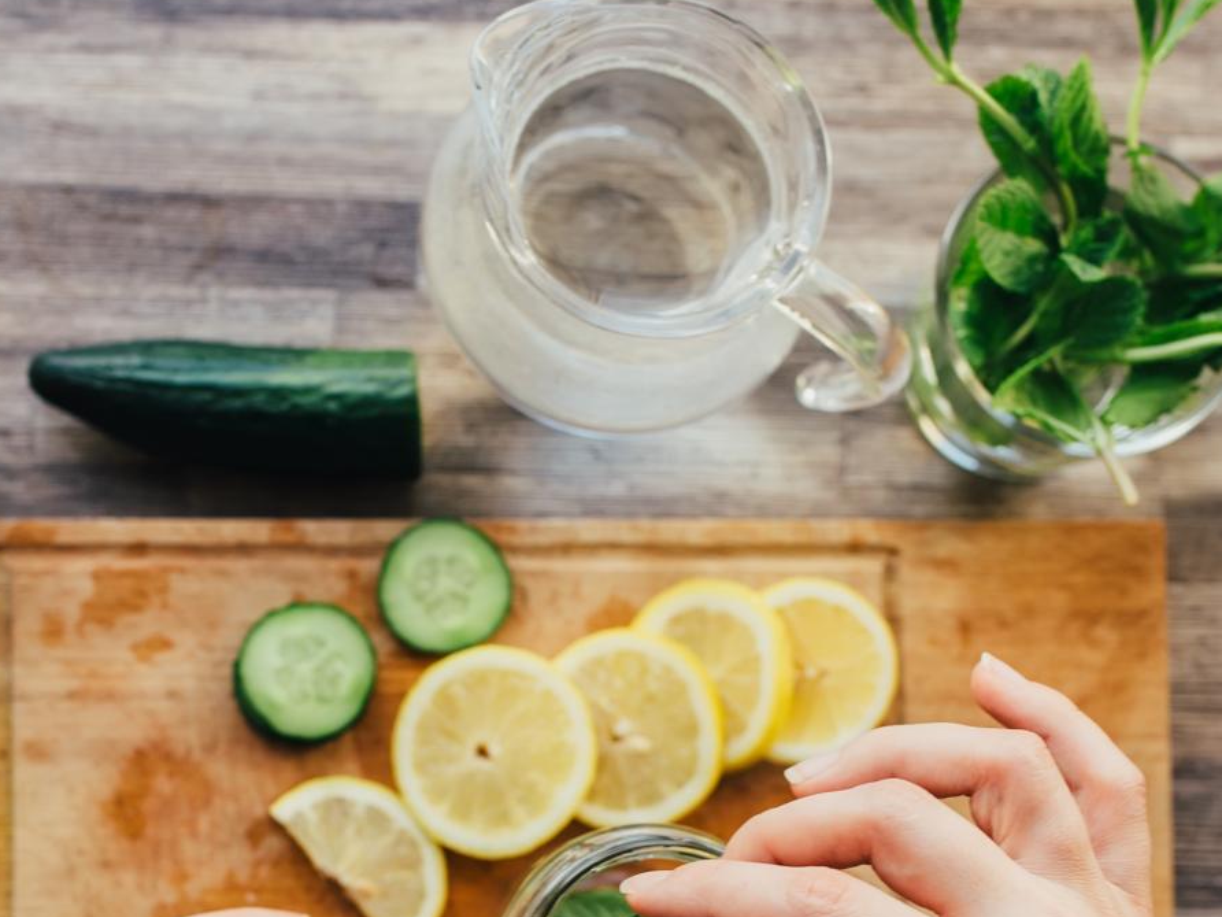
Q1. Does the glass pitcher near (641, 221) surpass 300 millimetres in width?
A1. no

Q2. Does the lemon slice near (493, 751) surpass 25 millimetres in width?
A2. yes

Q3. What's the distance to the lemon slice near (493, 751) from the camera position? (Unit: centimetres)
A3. In camera coordinates, the lemon slice near (493, 751) has a depth of 58.2 centimetres.

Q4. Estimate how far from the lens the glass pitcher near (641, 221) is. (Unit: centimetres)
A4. The glass pitcher near (641, 221) has a depth from the camera of 58.8 centimetres.

